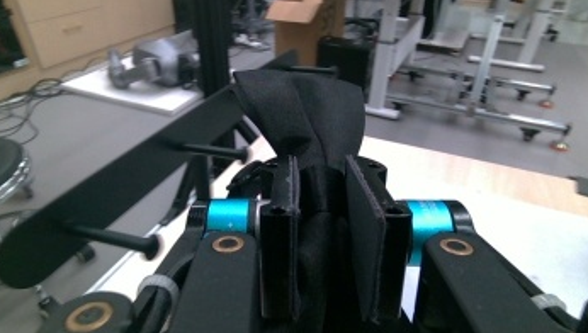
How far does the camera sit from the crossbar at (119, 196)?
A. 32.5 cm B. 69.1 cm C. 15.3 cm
C
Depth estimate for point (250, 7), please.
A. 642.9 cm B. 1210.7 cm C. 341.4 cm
C
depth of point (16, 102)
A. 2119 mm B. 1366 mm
A
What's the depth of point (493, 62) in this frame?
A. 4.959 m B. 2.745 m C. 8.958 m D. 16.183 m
B
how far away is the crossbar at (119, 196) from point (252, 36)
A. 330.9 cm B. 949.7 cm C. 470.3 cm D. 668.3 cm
A
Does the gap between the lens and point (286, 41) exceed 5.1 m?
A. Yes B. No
B
